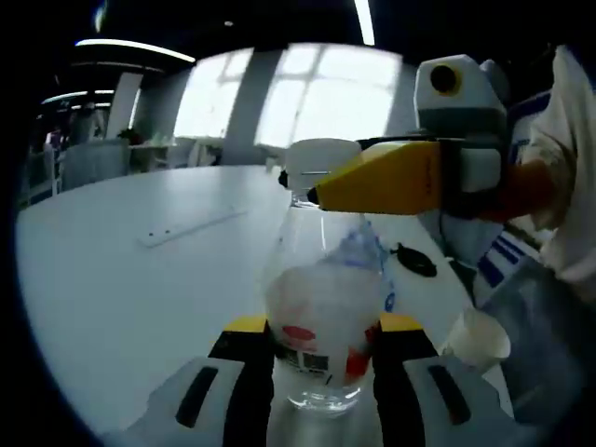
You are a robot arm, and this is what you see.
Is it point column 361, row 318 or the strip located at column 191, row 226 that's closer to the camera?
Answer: point column 361, row 318
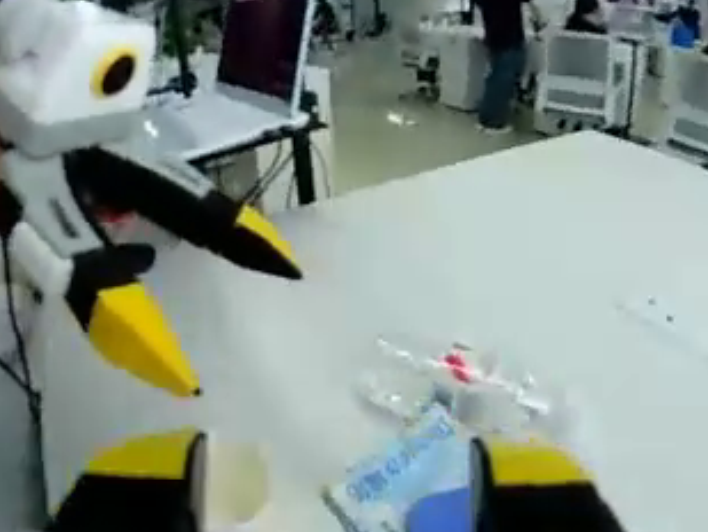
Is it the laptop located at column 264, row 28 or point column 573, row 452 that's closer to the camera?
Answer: point column 573, row 452
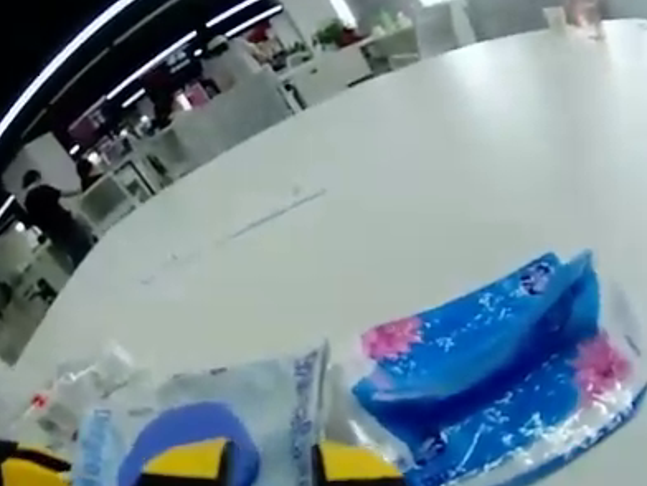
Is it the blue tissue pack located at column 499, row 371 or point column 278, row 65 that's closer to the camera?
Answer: blue tissue pack located at column 499, row 371
